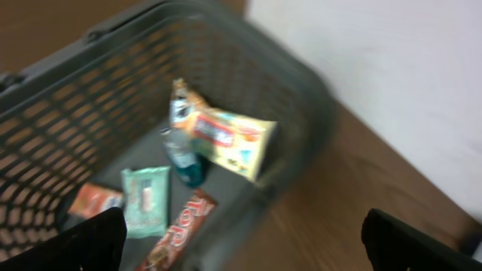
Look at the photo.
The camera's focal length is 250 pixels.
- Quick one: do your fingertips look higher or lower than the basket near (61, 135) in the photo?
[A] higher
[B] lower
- B
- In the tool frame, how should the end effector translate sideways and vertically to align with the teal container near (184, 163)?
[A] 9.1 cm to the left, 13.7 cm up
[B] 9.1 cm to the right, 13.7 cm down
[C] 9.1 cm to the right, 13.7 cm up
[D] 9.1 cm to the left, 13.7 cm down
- D
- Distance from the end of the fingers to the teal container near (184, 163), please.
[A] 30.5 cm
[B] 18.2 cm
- A
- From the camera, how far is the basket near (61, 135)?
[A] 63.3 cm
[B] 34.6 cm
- B
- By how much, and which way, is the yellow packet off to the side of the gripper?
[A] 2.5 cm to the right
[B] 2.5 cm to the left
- B
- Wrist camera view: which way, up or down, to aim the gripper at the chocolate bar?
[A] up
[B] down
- B
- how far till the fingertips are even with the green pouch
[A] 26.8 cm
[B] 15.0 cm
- A
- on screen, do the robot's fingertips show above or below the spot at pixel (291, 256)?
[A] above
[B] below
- A
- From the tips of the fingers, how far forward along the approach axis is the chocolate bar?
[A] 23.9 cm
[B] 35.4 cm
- A
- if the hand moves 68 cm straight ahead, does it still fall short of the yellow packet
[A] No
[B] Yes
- A
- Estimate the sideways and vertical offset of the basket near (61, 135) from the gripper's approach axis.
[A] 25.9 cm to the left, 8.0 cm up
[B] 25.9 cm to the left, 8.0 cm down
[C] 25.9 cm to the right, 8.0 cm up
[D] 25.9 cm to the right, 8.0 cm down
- B
